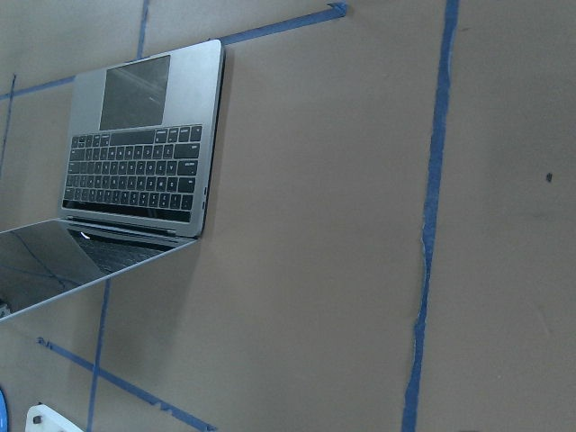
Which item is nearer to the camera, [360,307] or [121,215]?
[360,307]

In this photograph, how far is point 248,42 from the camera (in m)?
0.426

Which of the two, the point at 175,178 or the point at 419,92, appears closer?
the point at 419,92

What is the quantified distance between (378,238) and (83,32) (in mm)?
581

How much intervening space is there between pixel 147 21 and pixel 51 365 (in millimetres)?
492

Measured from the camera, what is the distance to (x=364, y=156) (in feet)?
1.104

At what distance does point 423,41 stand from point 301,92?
4.45 inches

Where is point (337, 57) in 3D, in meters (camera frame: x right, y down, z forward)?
(0.042, -0.137, 0.361)

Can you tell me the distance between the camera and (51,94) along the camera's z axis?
67.8 cm

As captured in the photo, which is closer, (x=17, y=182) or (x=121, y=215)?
(x=121, y=215)

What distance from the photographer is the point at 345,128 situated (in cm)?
34.9

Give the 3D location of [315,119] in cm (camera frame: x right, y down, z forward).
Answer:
(2.3, -8.4, 36.8)

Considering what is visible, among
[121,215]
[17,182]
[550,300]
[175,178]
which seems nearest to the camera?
[550,300]

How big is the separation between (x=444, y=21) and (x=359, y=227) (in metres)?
0.167

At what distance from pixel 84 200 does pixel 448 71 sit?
0.482m

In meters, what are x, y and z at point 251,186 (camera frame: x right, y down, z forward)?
(-0.036, -0.027, 0.404)

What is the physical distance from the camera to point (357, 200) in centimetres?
33.6

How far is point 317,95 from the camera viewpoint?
1.212 ft

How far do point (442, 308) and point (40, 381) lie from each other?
0.589 metres

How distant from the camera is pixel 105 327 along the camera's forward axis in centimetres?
52.0

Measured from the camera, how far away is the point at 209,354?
413 millimetres

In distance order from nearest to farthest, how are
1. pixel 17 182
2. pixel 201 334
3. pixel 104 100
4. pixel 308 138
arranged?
pixel 308 138
pixel 201 334
pixel 104 100
pixel 17 182

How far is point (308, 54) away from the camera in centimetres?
38.0
